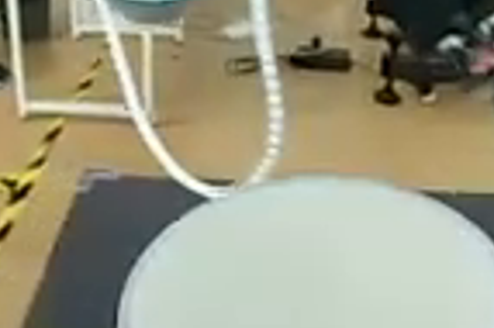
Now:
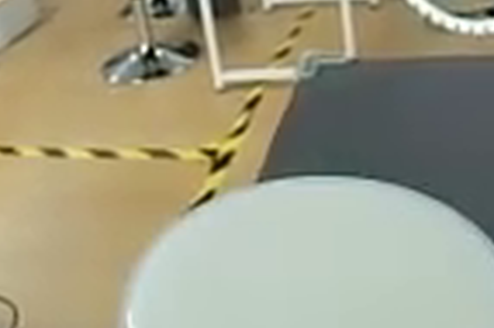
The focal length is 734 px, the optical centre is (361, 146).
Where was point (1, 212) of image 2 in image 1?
out of view
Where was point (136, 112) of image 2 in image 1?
out of view
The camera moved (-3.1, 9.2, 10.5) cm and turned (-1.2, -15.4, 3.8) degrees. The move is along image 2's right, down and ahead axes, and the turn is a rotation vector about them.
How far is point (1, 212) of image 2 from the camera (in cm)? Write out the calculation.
Same point in image 1: out of view, so can't triangulate
Depth by eye ≈ 175.1 cm
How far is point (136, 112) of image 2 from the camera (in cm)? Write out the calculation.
Same point in image 1: out of view, so can't triangulate
Depth by eye ≈ 214.9 cm
